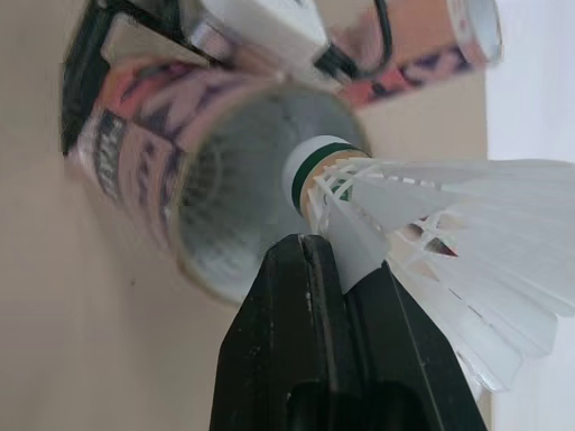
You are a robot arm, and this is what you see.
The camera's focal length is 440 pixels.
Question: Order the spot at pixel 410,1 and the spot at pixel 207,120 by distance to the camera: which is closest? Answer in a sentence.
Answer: Of the spot at pixel 410,1 and the spot at pixel 207,120, the shallower in depth is the spot at pixel 207,120.

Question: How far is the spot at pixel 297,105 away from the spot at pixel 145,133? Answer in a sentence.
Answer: The spot at pixel 297,105 and the spot at pixel 145,133 are 47 mm apart.

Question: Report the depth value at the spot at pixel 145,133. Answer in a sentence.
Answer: The spot at pixel 145,133 lies at roughly 133 mm from the camera.

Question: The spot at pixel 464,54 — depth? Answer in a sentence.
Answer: The spot at pixel 464,54 is at a depth of 286 mm.

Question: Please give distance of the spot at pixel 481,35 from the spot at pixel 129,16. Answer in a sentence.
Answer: Between the spot at pixel 481,35 and the spot at pixel 129,16, the distance is 220 mm.

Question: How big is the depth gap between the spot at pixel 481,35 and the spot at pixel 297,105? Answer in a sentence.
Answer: The depth gap between the spot at pixel 297,105 and the farther spot at pixel 481,35 is 153 mm.

